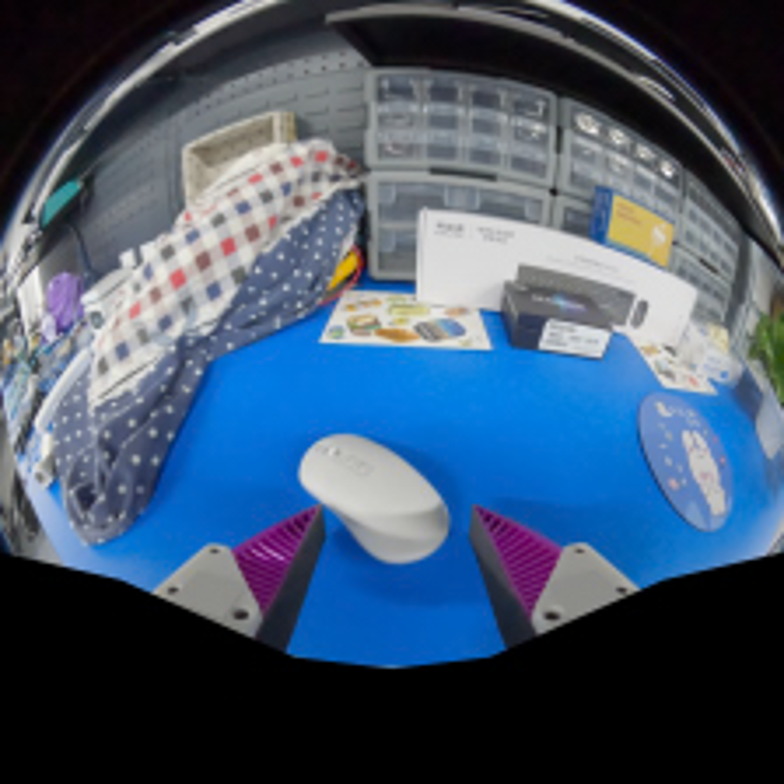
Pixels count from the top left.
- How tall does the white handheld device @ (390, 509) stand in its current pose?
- 30 mm
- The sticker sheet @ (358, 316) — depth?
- 411 mm
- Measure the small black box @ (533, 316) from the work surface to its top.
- 54 mm
